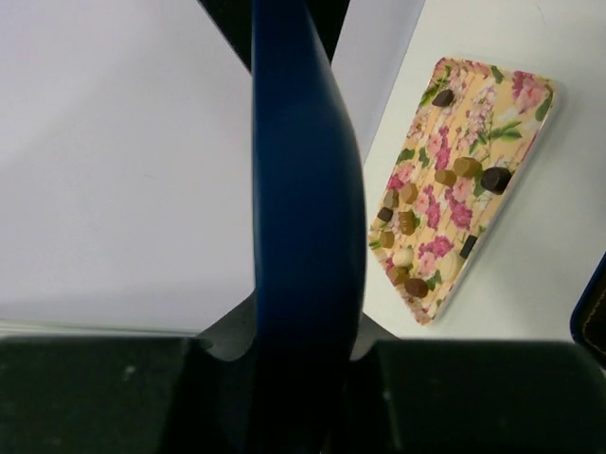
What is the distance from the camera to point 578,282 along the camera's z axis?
29.6 centimetres

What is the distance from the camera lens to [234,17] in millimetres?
124

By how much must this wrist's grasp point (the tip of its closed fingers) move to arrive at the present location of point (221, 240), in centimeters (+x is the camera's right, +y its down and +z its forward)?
(-16.5, 0.6, 60.8)

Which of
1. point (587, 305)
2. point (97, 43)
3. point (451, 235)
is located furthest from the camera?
point (97, 43)

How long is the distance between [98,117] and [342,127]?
0.645 m

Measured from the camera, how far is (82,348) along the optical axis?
1.32 inches

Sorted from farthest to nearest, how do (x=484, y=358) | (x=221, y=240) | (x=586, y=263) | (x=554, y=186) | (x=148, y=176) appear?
1. (x=221, y=240)
2. (x=148, y=176)
3. (x=554, y=186)
4. (x=586, y=263)
5. (x=484, y=358)

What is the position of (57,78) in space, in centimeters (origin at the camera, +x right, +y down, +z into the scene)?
(-37.1, -22.6, 55.2)

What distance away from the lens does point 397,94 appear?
24.16 inches

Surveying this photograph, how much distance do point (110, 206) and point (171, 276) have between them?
7.59 inches

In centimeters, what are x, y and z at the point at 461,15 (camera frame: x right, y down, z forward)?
(20.5, -27.9, 48.0)

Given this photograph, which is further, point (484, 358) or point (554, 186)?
point (554, 186)

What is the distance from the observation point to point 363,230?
2.41 inches

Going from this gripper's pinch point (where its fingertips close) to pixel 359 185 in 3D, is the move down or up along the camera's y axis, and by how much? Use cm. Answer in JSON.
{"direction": "up", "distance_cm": 2.5}

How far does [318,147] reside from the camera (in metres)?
0.061

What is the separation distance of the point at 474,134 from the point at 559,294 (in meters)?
0.200

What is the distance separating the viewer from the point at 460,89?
45.9 centimetres

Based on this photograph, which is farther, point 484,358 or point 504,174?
point 504,174

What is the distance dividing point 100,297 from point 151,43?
515 mm

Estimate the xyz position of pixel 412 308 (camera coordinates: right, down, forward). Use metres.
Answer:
(0.139, 0.102, 0.476)

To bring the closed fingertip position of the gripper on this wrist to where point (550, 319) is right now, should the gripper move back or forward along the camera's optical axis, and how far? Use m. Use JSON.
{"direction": "forward", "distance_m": 0.164}

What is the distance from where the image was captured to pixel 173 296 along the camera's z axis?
810 millimetres

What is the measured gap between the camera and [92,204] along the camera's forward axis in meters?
0.665

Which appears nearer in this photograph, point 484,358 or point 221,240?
point 484,358

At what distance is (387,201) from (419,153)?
89 mm

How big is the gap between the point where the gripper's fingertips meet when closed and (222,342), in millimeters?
77

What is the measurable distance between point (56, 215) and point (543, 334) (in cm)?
74.7
